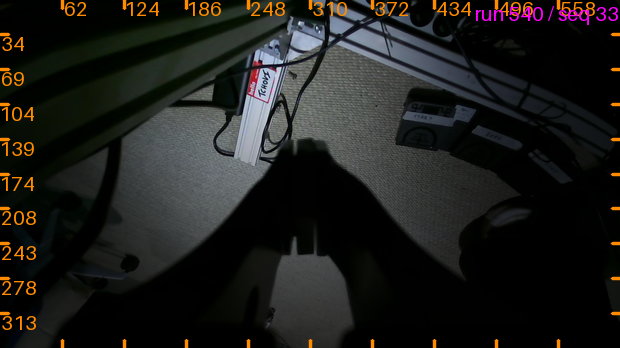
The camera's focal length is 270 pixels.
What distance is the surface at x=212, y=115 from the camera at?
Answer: Around 0.716 meters
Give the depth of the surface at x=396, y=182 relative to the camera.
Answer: Around 0.719 meters
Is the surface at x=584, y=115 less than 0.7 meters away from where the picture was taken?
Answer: Yes
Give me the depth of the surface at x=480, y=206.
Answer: Around 0.708 meters
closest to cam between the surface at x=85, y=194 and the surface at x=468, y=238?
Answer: The surface at x=468, y=238
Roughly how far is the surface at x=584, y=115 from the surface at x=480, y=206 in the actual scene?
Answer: Around 0.315 meters
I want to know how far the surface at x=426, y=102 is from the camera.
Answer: Around 0.533 meters
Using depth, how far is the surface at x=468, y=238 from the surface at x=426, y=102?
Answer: Around 0.435 meters
